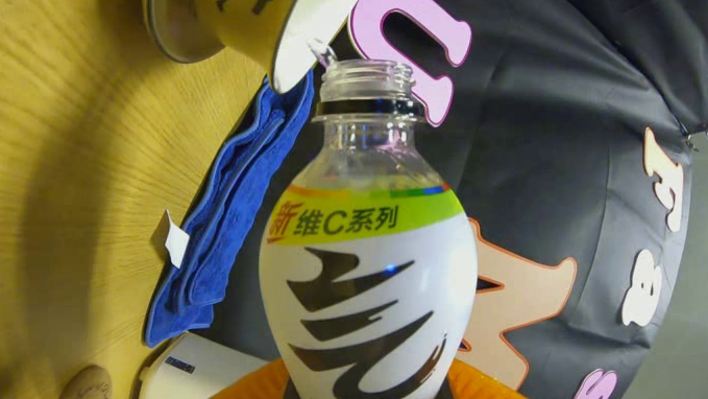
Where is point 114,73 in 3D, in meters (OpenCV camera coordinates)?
(-0.106, -0.063, 0.109)

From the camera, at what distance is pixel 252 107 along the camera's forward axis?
1.177 feet

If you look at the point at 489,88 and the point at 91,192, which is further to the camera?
the point at 489,88

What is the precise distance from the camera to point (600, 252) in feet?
2.268

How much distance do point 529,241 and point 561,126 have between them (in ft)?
1.135

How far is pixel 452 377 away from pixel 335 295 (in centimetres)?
7.0

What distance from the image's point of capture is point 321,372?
0.248 ft

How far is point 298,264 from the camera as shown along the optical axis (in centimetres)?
7.1

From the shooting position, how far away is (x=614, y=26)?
2.593 feet

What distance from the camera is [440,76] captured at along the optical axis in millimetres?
678

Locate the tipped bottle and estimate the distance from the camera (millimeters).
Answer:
(368,280), 67 millimeters

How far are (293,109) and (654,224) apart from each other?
1.085 meters

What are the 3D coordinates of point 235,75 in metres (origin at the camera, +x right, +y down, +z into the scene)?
(-0.105, -0.123, 0.263)

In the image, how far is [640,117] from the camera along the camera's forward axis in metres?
0.787

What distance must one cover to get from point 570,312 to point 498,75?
28.04 inches

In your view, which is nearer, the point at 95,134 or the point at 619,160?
the point at 95,134

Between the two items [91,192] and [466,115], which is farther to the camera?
[466,115]

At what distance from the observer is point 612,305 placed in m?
0.714
